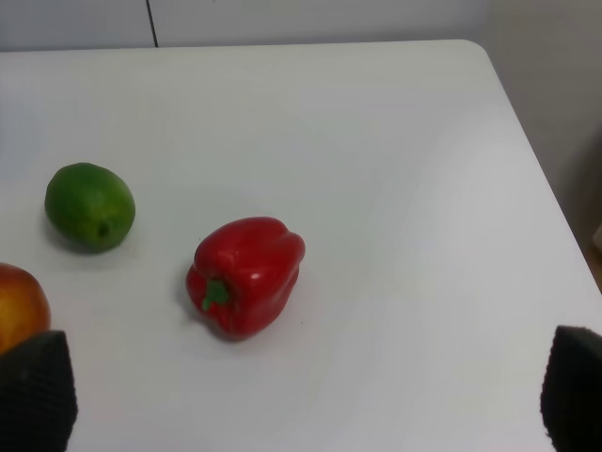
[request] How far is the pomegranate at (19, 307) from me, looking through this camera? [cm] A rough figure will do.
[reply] 36 cm
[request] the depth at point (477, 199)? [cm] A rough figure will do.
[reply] 51 cm
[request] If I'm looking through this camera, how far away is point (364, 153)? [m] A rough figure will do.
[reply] 0.55 m
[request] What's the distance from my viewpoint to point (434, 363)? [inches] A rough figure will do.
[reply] 16 in
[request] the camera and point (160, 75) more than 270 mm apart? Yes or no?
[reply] yes
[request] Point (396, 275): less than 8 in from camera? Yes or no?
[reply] no
